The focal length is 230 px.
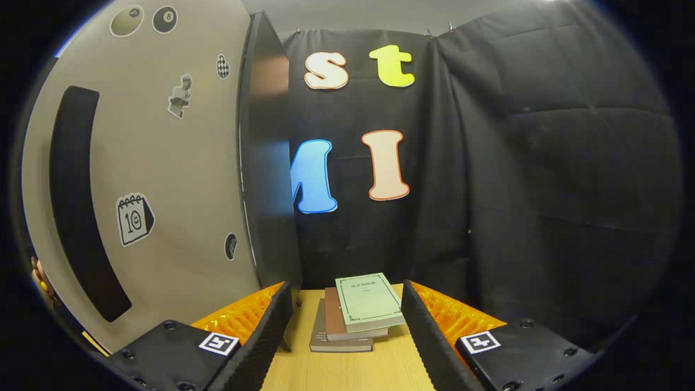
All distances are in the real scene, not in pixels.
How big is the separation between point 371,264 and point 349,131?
1.878ft

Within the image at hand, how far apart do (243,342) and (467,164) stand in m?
0.828

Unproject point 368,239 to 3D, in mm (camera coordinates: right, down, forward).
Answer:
(79, 184, 812)

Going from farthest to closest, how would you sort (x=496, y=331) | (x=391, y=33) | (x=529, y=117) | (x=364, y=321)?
(x=391, y=33) → (x=529, y=117) → (x=364, y=321) → (x=496, y=331)

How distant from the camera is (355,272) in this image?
0.817 metres

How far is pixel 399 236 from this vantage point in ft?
2.678

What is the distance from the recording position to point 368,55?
0.755 meters

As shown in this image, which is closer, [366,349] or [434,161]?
[366,349]

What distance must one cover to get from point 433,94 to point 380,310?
836mm

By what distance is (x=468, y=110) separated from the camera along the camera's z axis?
69.1 cm

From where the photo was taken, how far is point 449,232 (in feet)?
2.501

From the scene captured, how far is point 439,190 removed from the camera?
30.34 inches

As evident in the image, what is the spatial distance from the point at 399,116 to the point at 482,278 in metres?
0.740

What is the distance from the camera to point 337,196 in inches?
31.00

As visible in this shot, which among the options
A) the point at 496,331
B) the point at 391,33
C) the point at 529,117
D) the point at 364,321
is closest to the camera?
the point at 496,331

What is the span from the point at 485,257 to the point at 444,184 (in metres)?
0.332

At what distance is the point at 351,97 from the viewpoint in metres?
0.771

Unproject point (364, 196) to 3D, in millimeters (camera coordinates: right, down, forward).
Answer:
(59, 4, 801)

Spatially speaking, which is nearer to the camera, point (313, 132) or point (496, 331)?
point (496, 331)

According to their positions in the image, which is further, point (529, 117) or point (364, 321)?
point (529, 117)

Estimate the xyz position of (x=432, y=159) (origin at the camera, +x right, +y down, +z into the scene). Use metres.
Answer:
(0.313, -0.150, 0.771)

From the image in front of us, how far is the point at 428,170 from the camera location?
78.3 cm

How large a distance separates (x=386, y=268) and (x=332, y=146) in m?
0.565
